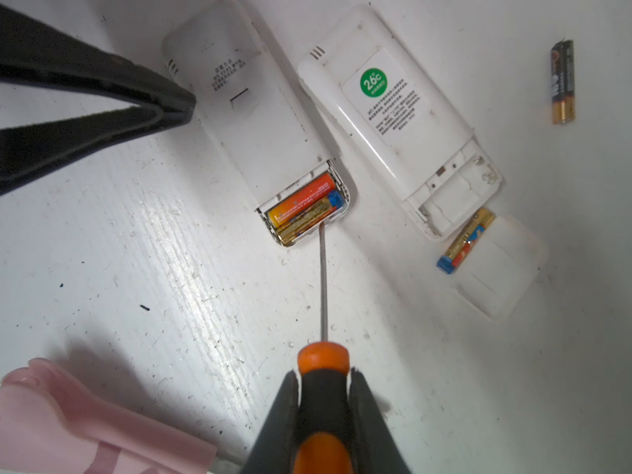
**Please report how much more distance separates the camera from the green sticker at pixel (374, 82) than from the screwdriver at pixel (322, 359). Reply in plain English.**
Measured from the camera, the green sticker at pixel (374, 82) sits behind the screwdriver at pixel (322, 359) by 2.3 inches.

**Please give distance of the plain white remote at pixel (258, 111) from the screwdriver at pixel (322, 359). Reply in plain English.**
A string stretched from the plain white remote at pixel (258, 111) to the screwdriver at pixel (322, 359) would measure 5.0 inches.

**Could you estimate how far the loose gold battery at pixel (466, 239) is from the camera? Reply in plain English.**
In this image, the depth of the loose gold battery at pixel (466, 239) is roughly 6.1 inches.

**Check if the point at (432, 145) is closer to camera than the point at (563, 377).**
Yes

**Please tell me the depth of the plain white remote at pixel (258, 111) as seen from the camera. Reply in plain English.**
Relative to the camera, the plain white remote at pixel (258, 111) sits at a depth of 5.9 inches.

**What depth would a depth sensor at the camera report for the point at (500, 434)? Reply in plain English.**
The point at (500, 434) lies at roughly 6.7 inches from the camera.

